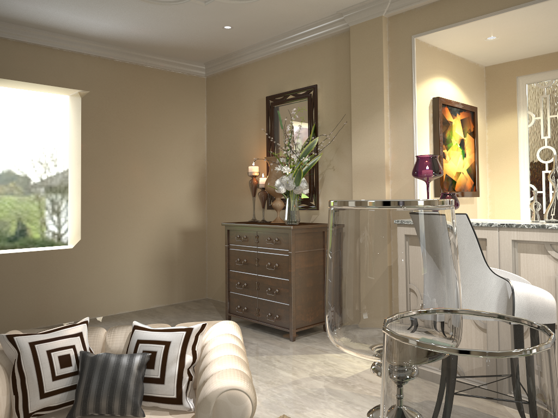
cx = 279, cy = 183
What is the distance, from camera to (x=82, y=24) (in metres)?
3.75

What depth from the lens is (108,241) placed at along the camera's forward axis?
13.8 ft

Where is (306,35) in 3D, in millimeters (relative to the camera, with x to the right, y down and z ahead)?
(221, -1188, 3882)

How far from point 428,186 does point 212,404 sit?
2091mm

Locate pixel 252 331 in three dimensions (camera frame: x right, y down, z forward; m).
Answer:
(-0.20, 1.12, 3.64)

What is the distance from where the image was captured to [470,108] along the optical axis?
143 inches

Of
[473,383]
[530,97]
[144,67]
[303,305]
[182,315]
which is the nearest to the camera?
[473,383]

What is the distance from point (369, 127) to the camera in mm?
3398

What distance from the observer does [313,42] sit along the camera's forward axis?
3.88 meters

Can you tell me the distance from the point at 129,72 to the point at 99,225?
141 centimetres

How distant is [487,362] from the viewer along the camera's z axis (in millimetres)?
570

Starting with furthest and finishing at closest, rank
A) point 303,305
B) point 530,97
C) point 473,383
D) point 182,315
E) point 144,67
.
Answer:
point 144,67 → point 182,315 → point 530,97 → point 303,305 → point 473,383

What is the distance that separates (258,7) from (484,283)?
2491 millimetres

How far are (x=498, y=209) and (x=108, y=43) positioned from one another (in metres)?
3.57

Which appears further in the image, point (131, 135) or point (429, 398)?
point (131, 135)

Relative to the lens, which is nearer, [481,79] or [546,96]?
[546,96]

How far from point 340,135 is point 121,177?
6.60 ft

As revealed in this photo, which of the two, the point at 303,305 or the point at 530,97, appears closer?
the point at 303,305

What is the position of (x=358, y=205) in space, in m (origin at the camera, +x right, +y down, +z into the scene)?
(0.14, 0.04, 0.85)

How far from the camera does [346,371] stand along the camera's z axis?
9.13ft

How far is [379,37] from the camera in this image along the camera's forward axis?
11.0ft

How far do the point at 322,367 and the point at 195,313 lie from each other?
1720 mm

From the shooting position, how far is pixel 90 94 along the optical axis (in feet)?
13.6
